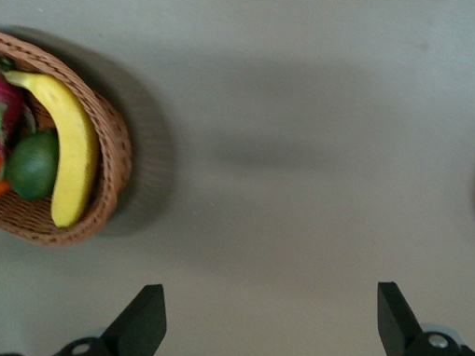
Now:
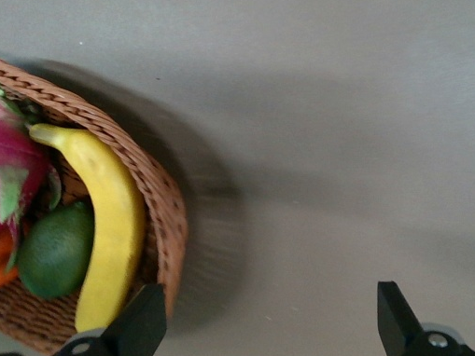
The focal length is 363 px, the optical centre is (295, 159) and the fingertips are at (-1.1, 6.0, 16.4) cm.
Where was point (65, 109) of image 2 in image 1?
[28, 57]
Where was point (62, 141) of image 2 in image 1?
[29, 82]
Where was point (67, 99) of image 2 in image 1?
[29, 49]
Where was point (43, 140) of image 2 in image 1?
[15, 82]
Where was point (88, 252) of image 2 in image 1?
[56, 163]
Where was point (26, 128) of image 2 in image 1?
[2, 74]
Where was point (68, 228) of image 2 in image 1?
[41, 146]
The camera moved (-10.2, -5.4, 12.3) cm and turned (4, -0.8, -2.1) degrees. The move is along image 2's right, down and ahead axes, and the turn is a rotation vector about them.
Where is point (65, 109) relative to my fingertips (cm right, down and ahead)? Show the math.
In image 1: (28, 57)
Lens distortion: small
With the camera's turn undone = (28, 57) rotated by (-4, 0.8, 2.1) degrees = (44, 75)
Shift in y = 75 − 109 = -34 px
Pixels from centre = 75 − 159 = -84 px
Depth = (focal length × move down − pixels from centre × move ahead) ÷ shift = (363 × (-5.4) − (-84) × 12.3) ÷ (-34) = (-1960.2 − (-1033.2)) ÷ (-34) = -927 ÷ (-34) = 27.3 cm
Right of the camera ≈ -17.5 cm
Down from the camera ≈ -3.8 cm
From the fingertips = (right, down, depth) − fingertips = (-17.5, -3.8, 27.3) − (-1.1, 6.0, 16.4) = (-16.4, -9.8, 10.9) cm
Would closing now pinch that exact spot? no
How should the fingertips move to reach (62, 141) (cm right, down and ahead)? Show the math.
In image 1: (29, 82)
Lens distortion: small
With the camera's turn undone = (29, 82) rotated by (-4, 0.8, 2.1) degrees = (43, 99)
Shift in y = 99 − 141 = -42 px
Pixels from centre = 99 − 159 = -60 px
Depth = (focal length × move down − pixels from centre × move ahead) ÷ shift = (363 × (-5.4) − (-60) × 12.3) ÷ (-42) = (-1960.2 − (-738)) ÷ (-42) = -1222.2 ÷ (-42) = 29.1 cm
Right of the camera ≈ -19.0 cm
Down from the camera ≈ -1.4 cm
From the fingertips = (right, down, depth) − fingertips = (-19.0, -1.4, 29.1) − (-1.1, 6.0, 16.4) = (-17.9, -7.4, 12.7) cm
Would closing now pinch that exact spot? no
